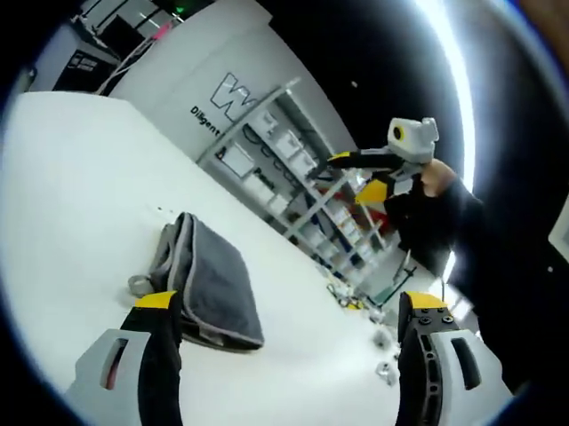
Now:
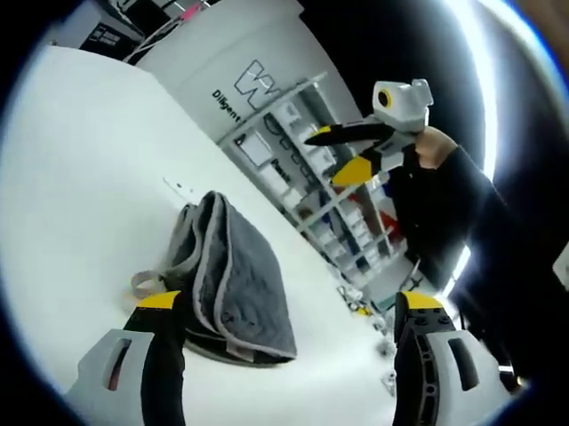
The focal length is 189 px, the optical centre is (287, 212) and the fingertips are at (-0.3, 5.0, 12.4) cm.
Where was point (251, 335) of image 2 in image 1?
[219, 321]
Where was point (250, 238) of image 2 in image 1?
[215, 246]
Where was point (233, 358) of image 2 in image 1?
[206, 342]
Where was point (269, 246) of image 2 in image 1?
[236, 251]
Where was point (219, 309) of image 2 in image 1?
[187, 299]
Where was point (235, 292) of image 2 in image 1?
[200, 287]
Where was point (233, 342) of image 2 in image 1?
[204, 327]
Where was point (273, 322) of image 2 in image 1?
[237, 312]
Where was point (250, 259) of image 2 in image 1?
[213, 263]
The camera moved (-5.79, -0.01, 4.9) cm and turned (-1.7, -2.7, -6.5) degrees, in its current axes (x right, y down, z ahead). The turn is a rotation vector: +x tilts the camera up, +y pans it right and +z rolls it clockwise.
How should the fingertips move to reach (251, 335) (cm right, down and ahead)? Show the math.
Match in image 1: (219, 321)
Lens distortion: too large to triangulate
Estimated depth: about 14.2 cm
Right of the camera: about -3.3 cm
Down from the camera: about 11.1 cm
Offset = (right, down, depth) - fingertips = (-3.3, 11.1, 14.2) - (-0.3, 5.0, 12.4) = (-3.0, 6.1, 1.8) cm
If I closed now, would that point be between the fingertips? no
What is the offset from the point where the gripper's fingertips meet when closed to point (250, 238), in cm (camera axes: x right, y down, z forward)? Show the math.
Match in image 1: (215, 246)
Lens distortion: too large to triangulate
Estimated depth: about 24.6 cm
Right of the camera: about -5.0 cm
Down from the camera: about 3.5 cm
Offset = (right, down, depth) - fingertips = (-5.0, 3.5, 24.6) - (-0.3, 5.0, 12.4) = (-4.7, -1.5, 12.2) cm
If I closed now, would that point be between the fingertips? no
